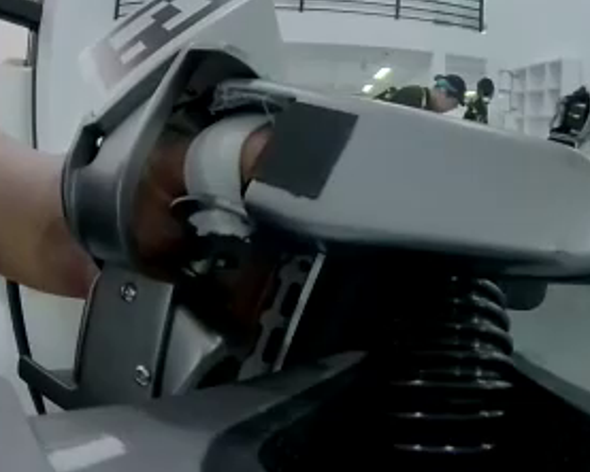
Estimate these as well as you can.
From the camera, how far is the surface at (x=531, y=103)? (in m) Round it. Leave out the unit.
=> 2.9
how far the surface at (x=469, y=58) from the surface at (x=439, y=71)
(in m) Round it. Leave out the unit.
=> 0.6
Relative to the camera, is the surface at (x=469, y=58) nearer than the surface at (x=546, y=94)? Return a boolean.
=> False
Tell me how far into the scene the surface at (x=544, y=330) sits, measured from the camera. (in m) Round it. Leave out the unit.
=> 1.3
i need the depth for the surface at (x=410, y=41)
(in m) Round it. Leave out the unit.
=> 4.4
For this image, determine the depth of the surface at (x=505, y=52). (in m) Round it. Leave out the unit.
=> 3.4
